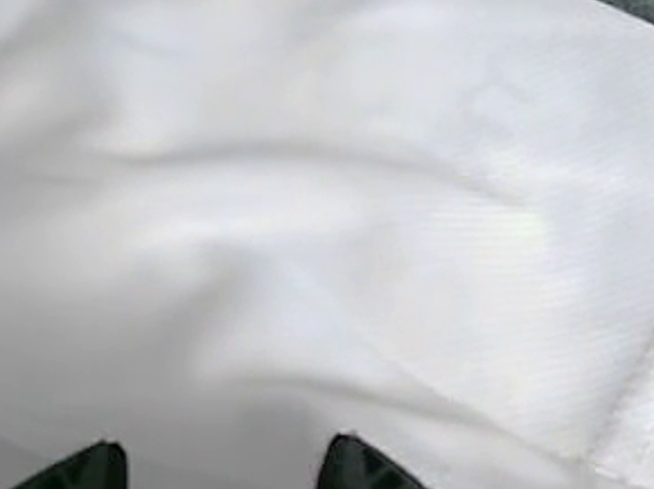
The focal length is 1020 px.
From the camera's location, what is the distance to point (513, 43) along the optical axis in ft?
0.688

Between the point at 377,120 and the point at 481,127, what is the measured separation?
0.066ft

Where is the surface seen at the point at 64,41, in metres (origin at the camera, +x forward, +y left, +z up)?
(0.190, 0.049, 0.038)

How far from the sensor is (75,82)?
186mm

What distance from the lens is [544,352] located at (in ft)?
0.614

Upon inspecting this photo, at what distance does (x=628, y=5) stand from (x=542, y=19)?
0.027m

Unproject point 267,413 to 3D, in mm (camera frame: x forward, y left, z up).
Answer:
(168, 10, -28)

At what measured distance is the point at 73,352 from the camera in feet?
0.552

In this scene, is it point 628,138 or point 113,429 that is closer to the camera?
point 113,429

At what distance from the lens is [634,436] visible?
18.2 centimetres

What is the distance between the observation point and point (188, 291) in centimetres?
17.3

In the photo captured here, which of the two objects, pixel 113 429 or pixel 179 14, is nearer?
pixel 113 429

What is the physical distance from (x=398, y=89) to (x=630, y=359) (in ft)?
0.218

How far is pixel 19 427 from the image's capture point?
165mm

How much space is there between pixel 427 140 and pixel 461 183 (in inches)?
0.42

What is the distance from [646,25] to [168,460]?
127 mm

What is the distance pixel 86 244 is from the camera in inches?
6.81

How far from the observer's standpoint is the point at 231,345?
0.559ft

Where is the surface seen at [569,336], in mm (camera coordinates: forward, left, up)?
(190, -43, -17)
